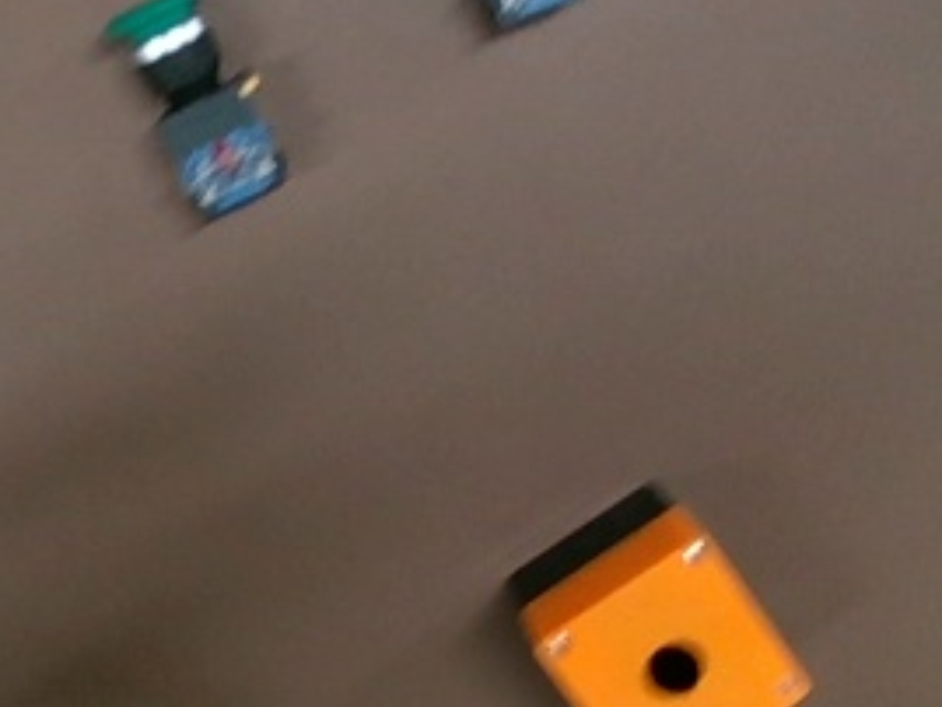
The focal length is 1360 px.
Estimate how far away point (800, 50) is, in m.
0.503
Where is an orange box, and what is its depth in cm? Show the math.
Pixel: (642, 621)
Opposite edges: (564, 698), (739, 582)
Size in pixels = sqrt((739 - 564)^2 + (698 - 582)^2) = 210 px
Physical size: about 7.6 cm
Depth = focal length * physical size / size in pixels = 1360 * 7.6 / 210 = 49.2 cm
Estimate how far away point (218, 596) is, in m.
0.546
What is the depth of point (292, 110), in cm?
50.2
